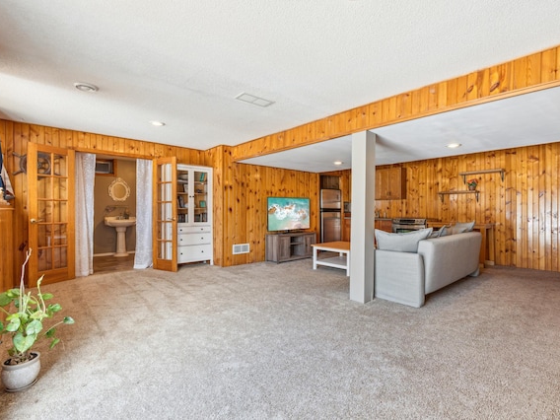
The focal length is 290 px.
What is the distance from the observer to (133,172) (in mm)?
7170

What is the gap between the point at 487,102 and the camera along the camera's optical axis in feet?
8.16

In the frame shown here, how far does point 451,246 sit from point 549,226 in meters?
2.78

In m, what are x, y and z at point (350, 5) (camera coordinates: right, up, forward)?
(0.41, 1.19, 1.68)

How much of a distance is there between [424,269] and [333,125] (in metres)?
2.00

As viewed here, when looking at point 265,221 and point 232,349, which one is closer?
point 232,349

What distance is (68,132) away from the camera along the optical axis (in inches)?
178

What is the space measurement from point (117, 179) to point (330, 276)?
18.1ft

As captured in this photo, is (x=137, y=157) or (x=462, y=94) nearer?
(x=462, y=94)

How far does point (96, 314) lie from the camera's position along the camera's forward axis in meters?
2.95

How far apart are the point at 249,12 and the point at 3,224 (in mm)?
2384

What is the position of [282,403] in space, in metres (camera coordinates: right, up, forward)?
(0.01, -1.05, 1.58)

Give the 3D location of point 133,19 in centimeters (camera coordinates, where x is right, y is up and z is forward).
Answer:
(-91, 119, 183)

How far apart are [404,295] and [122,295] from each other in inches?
131

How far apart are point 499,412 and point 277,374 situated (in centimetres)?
121

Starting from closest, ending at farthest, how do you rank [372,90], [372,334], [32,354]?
[32,354] < [372,334] < [372,90]

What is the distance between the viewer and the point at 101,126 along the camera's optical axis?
429cm

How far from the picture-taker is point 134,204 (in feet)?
23.6

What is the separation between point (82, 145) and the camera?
15.2 feet

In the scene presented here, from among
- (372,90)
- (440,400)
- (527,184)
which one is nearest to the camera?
(440,400)

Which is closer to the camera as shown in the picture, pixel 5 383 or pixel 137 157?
pixel 5 383

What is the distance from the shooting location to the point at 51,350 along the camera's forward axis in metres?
2.21

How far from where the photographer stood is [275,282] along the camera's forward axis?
13.7 feet
